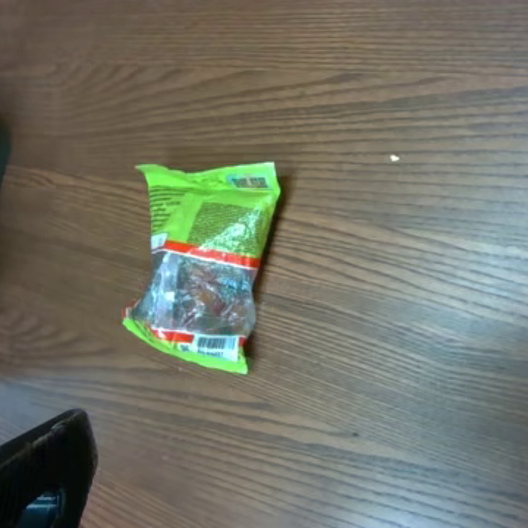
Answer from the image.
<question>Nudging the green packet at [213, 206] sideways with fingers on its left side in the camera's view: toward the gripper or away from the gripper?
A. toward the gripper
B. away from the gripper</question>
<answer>A</answer>
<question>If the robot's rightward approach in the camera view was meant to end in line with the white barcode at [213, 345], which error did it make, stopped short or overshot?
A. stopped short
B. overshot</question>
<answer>B</answer>
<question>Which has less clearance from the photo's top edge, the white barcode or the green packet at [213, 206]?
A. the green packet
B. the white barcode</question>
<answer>A</answer>
